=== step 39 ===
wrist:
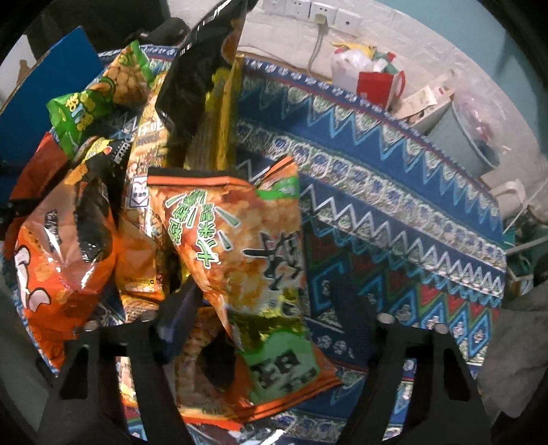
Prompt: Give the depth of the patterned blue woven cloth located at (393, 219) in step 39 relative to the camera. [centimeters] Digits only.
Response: 15.2

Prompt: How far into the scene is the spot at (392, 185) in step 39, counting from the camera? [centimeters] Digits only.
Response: 15.4

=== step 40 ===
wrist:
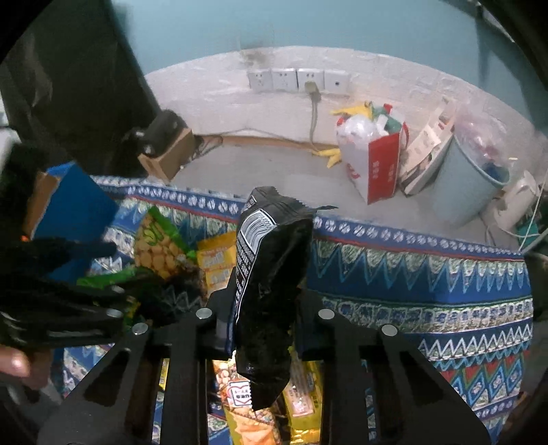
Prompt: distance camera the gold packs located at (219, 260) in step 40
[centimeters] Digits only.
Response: 18.3

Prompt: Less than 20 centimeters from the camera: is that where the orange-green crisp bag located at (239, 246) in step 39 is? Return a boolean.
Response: true

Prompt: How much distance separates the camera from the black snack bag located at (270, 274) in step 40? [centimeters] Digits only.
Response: 7.3

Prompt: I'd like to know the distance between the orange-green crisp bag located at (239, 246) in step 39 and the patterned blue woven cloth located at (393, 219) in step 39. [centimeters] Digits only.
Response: 13.6

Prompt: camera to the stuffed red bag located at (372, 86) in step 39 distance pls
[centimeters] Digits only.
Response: 39.9

